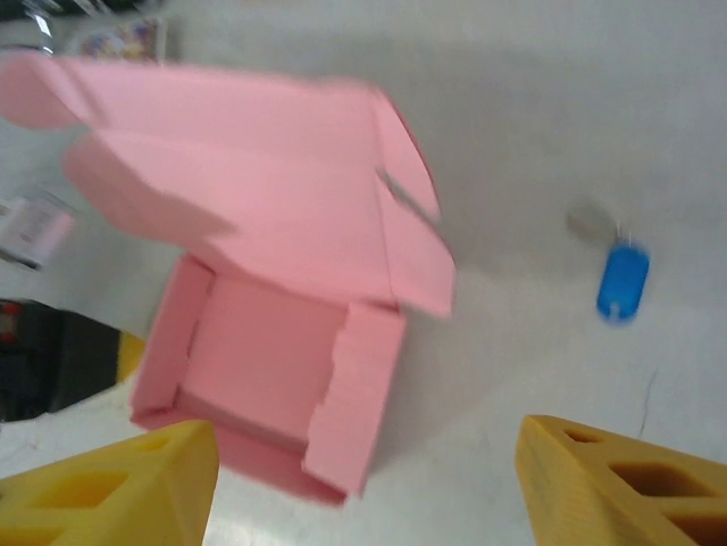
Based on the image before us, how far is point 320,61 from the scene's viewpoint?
0.35 metres

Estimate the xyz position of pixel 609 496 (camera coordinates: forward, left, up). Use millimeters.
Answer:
(60, -34, -30)

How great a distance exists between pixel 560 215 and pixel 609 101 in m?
0.09

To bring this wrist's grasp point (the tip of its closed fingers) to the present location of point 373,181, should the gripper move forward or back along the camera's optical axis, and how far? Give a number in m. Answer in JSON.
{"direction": "forward", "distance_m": 0.080}

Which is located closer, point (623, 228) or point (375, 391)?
point (375, 391)

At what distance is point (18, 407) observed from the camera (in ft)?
0.79

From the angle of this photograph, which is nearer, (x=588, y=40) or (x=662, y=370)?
(x=662, y=370)

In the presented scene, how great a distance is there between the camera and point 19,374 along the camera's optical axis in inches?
9.01

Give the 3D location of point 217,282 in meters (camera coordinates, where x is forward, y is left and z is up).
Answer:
(0.321, 0.101, -0.006)

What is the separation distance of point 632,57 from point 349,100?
255mm

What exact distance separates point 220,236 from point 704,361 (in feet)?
0.92

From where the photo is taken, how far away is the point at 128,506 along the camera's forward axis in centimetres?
6.1

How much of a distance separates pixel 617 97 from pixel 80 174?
328 millimetres

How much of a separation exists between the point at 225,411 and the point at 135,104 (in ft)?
0.67

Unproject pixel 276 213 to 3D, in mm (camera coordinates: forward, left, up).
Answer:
(217, 40, 30)

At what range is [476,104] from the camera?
312 millimetres

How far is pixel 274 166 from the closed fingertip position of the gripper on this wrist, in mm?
127

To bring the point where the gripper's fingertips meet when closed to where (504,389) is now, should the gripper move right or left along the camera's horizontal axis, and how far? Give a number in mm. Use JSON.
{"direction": "right", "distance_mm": 86}

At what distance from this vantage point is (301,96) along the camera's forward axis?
0.479 ft

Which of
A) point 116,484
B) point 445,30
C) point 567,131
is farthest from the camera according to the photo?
point 445,30

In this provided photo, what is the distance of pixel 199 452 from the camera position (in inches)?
3.35

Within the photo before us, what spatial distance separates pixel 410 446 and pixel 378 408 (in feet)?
0.16

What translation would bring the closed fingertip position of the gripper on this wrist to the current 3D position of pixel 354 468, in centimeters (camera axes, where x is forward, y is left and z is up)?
(14.4, 0.3, -6.8)

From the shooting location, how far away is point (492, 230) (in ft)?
0.95

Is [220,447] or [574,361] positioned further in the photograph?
[220,447]

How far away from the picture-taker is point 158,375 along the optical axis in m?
0.29

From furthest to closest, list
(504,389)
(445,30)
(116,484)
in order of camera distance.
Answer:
(445,30)
(504,389)
(116,484)
